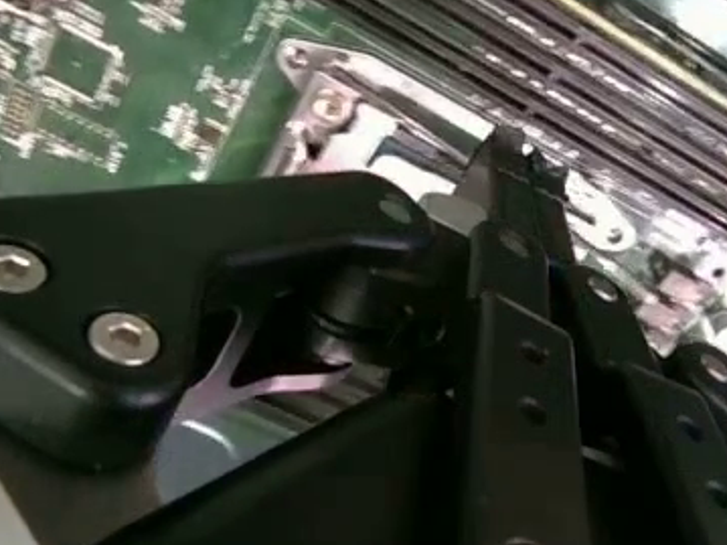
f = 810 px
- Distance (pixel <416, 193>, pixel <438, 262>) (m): 0.088
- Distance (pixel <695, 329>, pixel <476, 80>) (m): 0.099
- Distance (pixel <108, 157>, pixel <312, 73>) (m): 0.061
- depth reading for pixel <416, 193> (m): 0.200
